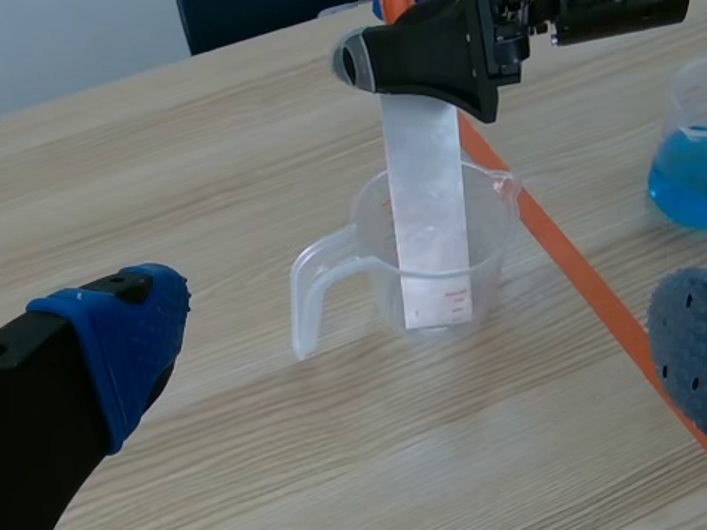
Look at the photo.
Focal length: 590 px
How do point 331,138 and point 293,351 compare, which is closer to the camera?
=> Weighing point 331,138 against point 293,351 for camera distance, the nearer is point 293,351.
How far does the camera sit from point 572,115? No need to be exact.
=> The depth of point 572,115 is 50 cm.
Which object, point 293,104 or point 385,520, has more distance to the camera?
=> Of point 293,104 and point 385,520, the one farther from the camera is point 293,104.
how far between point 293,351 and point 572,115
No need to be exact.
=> The actual distance between point 293,351 and point 572,115 is close to 32 cm.
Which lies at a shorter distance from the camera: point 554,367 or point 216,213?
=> Measured from the camera, the closer of point 554,367 and point 216,213 is point 554,367.
